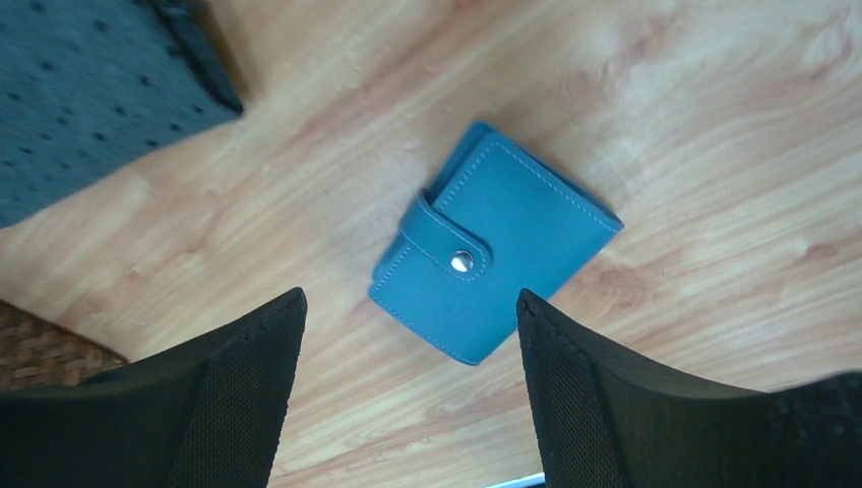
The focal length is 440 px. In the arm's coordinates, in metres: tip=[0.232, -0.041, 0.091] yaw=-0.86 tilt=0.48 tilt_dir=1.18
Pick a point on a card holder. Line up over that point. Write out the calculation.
Card holder: pixel (504, 228)
Where the gripper would land: (438, 240)
Error right in the picture ≈ 0.028 m
Error up in the picture ≈ 0.008 m
Picture right, in the arm's axes = (cos(yaw), sin(yaw)) = (cos(-0.86), sin(-0.86)) = (0.652, -0.758)
Picture up, in the arm's axes = (-sin(yaw), cos(yaw)) = (0.758, 0.652)
Move = error right · picture right + error up · picture up = 0.028 · (0.652, -0.758) + 0.008 · (0.758, 0.652) = (0.024, -0.016) m
New position = tip + move = (0.232, -0.041) + (0.024, -0.016) = (0.256, -0.057) m
Distance to move = √(0.024² + (-0.016)²) = 0.029 m
Lined up to begin with (within 0.02 m)? 0.029 ≥ 0.02, so no
